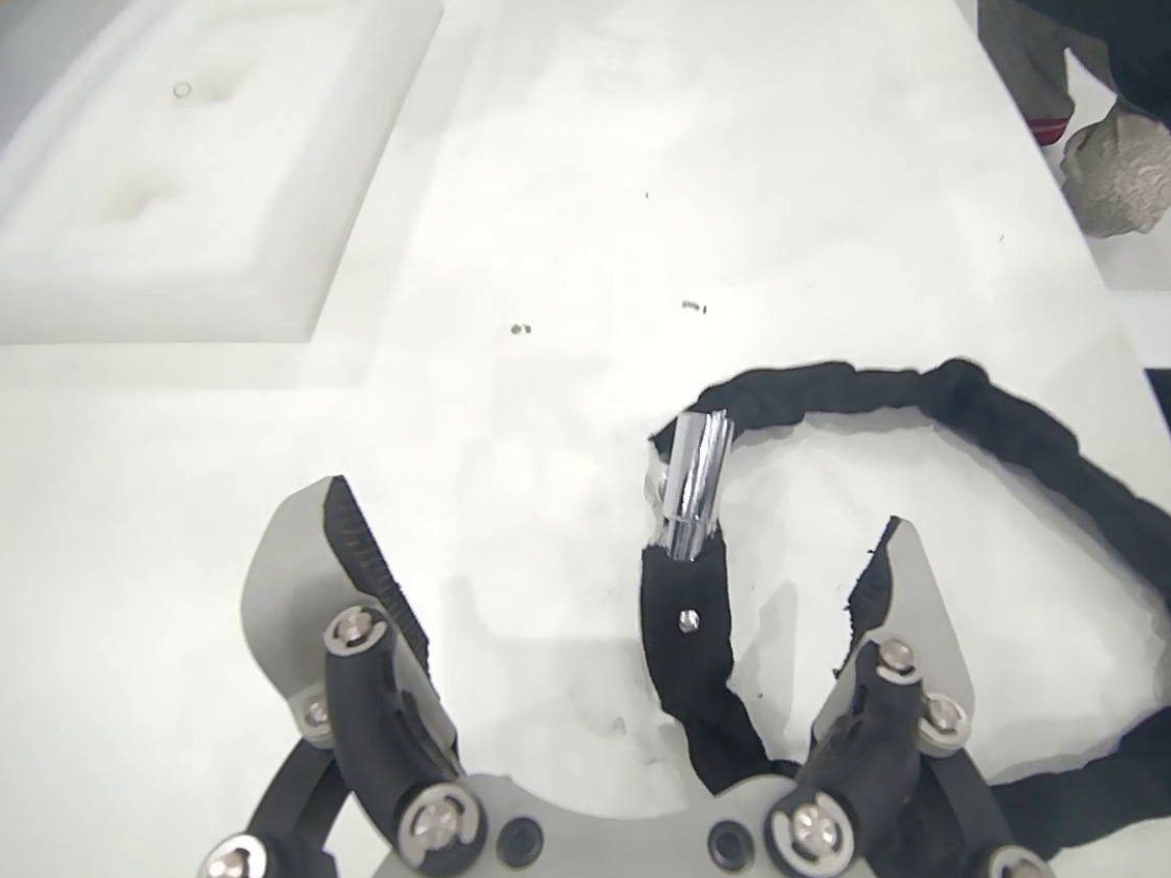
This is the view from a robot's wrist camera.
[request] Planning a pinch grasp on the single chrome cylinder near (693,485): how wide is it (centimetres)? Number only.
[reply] 1.7
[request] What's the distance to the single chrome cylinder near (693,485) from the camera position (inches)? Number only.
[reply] 6.1
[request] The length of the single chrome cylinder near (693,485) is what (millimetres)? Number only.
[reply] 46
